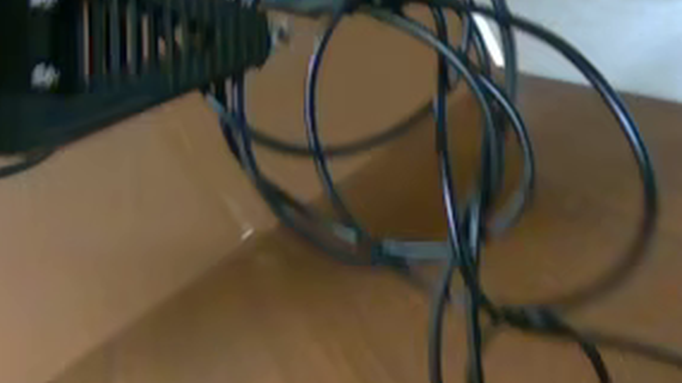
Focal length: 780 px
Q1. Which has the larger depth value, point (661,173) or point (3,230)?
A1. point (3,230)

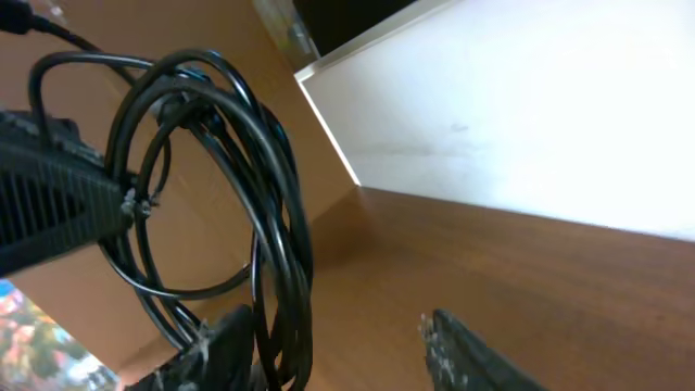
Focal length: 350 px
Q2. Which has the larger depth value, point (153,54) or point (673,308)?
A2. point (153,54)

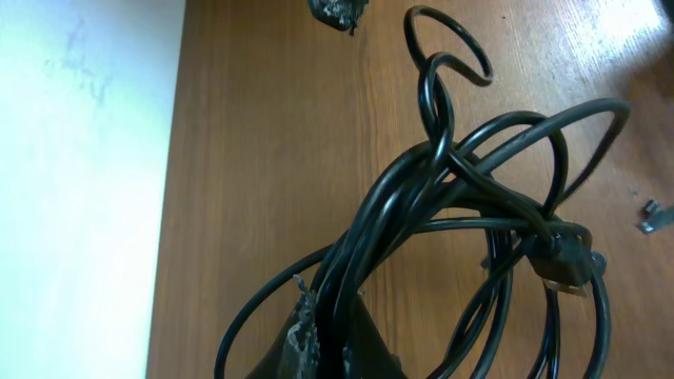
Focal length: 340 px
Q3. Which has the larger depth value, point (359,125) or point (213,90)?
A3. point (213,90)

